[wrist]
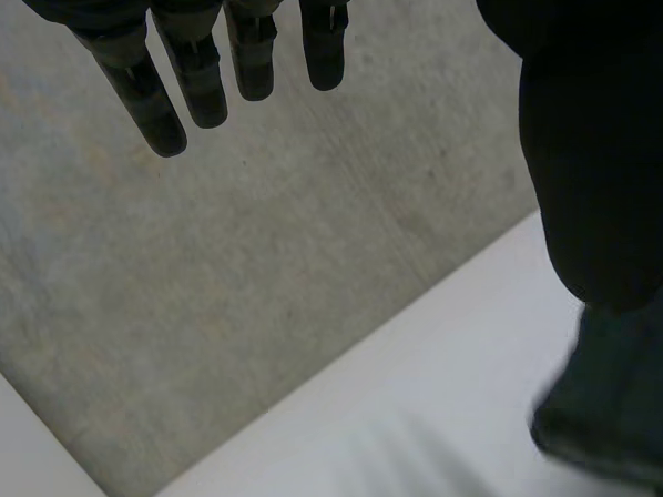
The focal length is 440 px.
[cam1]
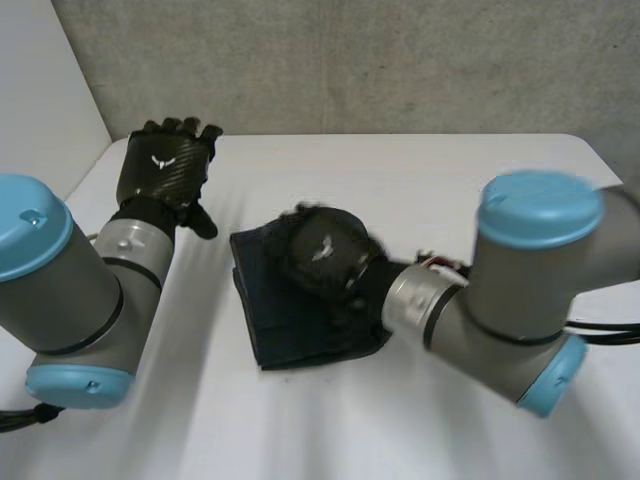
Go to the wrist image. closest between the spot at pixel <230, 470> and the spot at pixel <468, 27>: The spot at pixel <230, 470>.
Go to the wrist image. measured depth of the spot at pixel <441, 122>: 27.0in.
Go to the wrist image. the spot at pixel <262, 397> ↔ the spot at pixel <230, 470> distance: 4.7in.
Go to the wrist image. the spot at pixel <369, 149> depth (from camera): 26.3in.
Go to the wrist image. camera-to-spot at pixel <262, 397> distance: 25.7in.
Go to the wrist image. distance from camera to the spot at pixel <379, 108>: 26.3in.
